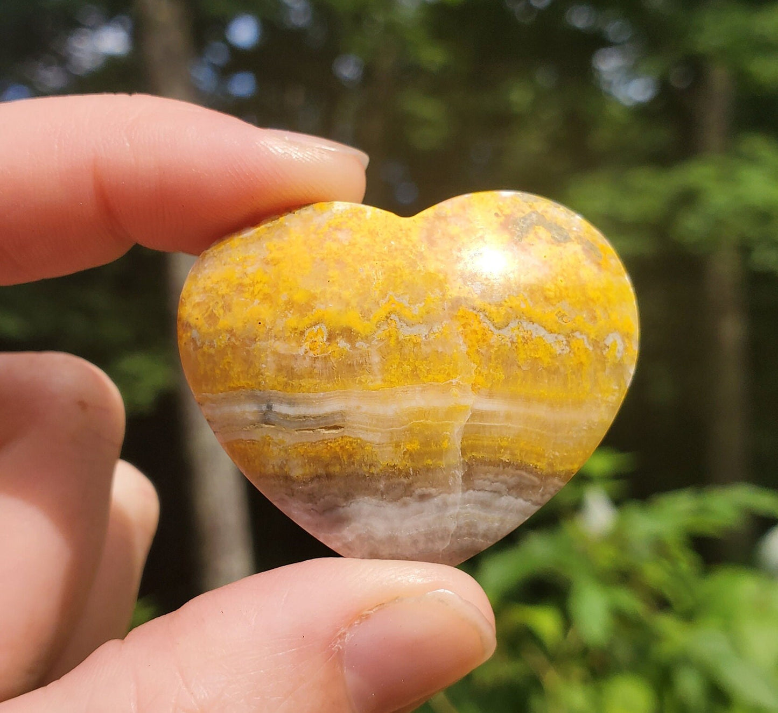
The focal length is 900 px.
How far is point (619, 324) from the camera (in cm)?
9.5
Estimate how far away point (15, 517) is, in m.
0.097
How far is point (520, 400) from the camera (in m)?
0.092
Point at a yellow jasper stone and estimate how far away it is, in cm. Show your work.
Position in the image: (412, 365)
Opposite edges: (187, 378), (636, 350)
Apparent span = sqrt((636 - 187)^2 + (378 - 350)^2) = 450 px
True span ≈ 4.6 cm
Distance from the camera = focal length * true span / apparent span = 900 * 4.6 / 450 = 9.2 cm
